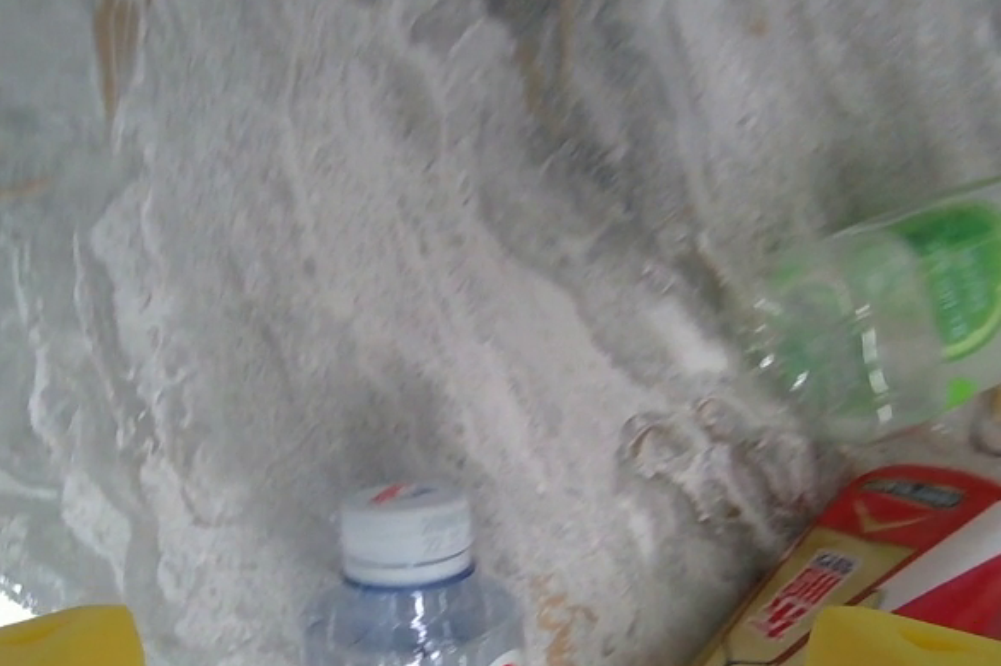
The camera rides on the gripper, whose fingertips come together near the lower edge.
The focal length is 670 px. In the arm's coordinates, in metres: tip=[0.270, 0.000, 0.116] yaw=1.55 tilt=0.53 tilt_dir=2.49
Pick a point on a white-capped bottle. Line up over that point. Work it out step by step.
White-capped bottle: pixel (407, 648)
Going straight down, the gripper lands at: (382, 542)
Offset right in the image ≈ 0.004 m
Offset up in the image ≈ -0.023 m
Image right, in the arm's axes = (cos(yaw), sin(yaw)) = (cos(1.55), sin(1.55)) = (0.021, 1.000)
Image up, in the arm's axes = (-sin(yaw), cos(yaw)) = (-1.000, 0.021)
Move = offset right × image right + offset up × image up = 0.004 × (0.021, 1.000) + (-0.023) × (-1.000, 0.021) = (0.023, 0.004) m
Target = tip + move = (0.270, 0.000) + (0.023, 0.004) = (0.293, 0.004) m
Distance to move = √(0.023² + 0.004²) = 0.023 m
Lined up already (within 0.02 m)? 0.023 ≥ 0.02, so no
